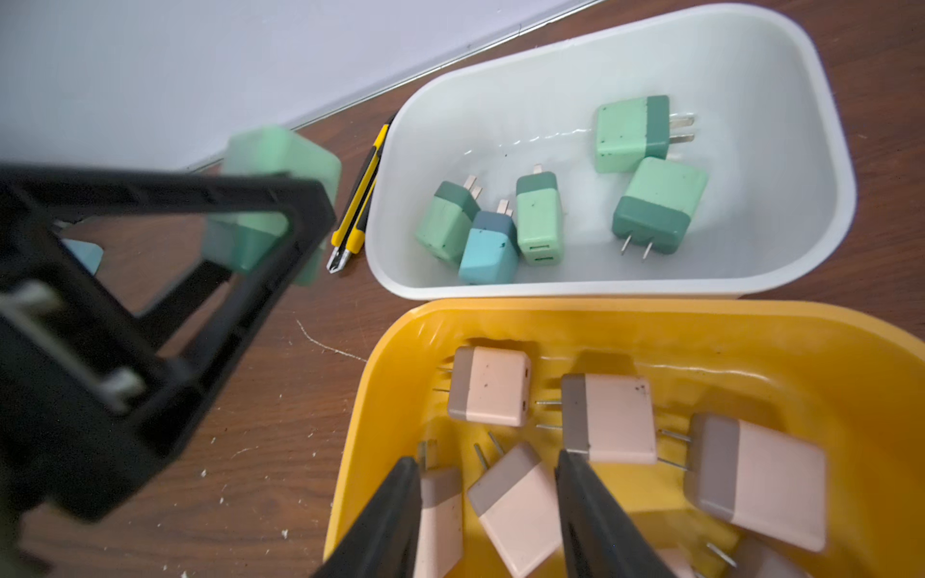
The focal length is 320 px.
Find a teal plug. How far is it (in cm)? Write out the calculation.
Position in the image: (634, 125)
Edges: (637, 98), (646, 156)
Size in pixels = √((646 - 637)² + (156 - 98)²) = 59 px
Real size ≈ 3.9 cm
Depth = focal length × real size / size in pixels = 320 × 3.9 / 59 = 21.2 cm
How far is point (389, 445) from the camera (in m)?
0.192
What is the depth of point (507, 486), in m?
0.172
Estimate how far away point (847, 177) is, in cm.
13.4
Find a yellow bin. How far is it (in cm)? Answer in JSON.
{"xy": [811, 370], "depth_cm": 14.8}
